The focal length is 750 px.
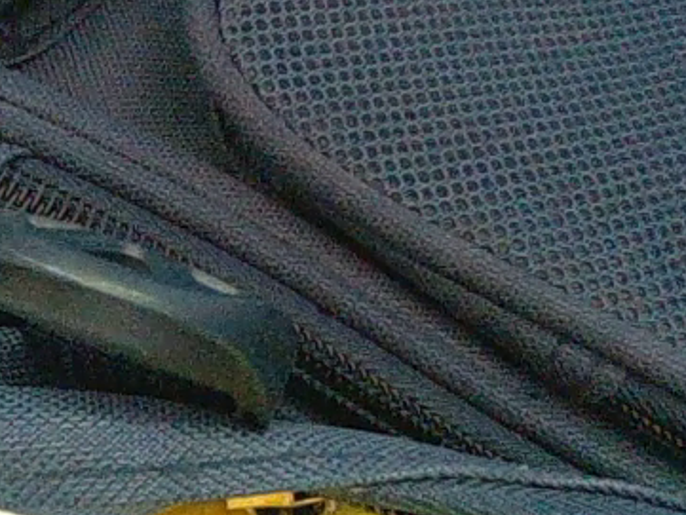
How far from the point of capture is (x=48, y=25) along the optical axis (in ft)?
0.471

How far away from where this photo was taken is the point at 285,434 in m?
0.082

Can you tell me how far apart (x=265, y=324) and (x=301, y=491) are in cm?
1.8

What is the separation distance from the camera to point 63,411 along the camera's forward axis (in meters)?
0.080

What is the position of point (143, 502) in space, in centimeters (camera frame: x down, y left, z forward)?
(2.6, 2.1, 7.6)

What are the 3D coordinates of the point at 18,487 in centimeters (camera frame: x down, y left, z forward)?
(2.4, 3.4, 7.6)

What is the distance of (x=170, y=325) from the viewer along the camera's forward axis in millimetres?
70

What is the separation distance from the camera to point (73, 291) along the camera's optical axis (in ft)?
0.226

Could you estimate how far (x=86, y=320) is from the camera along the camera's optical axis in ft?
0.230

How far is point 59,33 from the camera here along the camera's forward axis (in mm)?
144

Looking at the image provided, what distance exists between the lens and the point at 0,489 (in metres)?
0.076

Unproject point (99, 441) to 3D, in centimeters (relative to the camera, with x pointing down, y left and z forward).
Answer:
(2.0, 2.6, 7.8)

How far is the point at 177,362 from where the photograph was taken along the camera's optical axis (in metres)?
0.073
